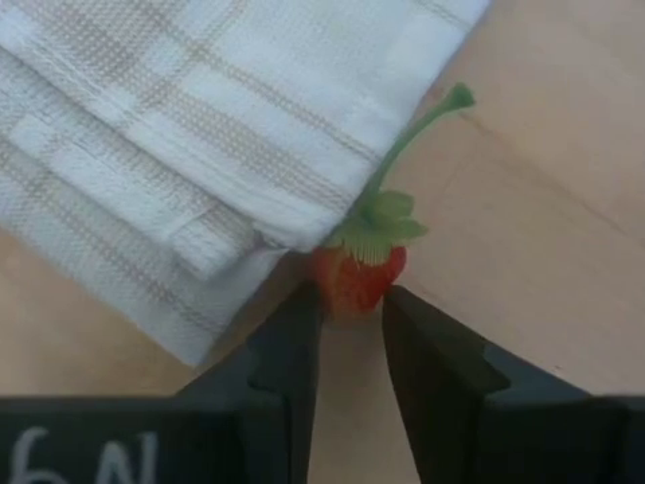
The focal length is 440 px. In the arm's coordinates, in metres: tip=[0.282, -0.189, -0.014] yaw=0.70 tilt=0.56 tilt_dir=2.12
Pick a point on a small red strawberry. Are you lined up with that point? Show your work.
Small red strawberry: pixel (352, 274)
Going straight down, the gripper lands at: (347, 314)
Gap right in the image ~ 0.000 m
Gap up in the image ~ 0.009 m
Image right, in the arm's axes = (cos(yaw), sin(yaw)) = (cos(0.70), sin(0.70)) = (0.765, 0.644)
Image up, in the arm's axes = (-sin(yaw), cos(yaw)) = (-0.644, 0.765)
Move = gap right * image right + gap up * image up = 0.000 * (0.765, 0.644) + 0.009 * (-0.644, 0.765) = (-0.006, 0.007) m
Target = tip + move = (0.282, -0.189) + (-0.006, 0.007) = (0.276, -0.182) m
Distance to move = sqrt((-0.006)**2 + 0.007**2) = 0.009 m
Lined up (within 0.02 m)? 0.009 < 0.02, so yes
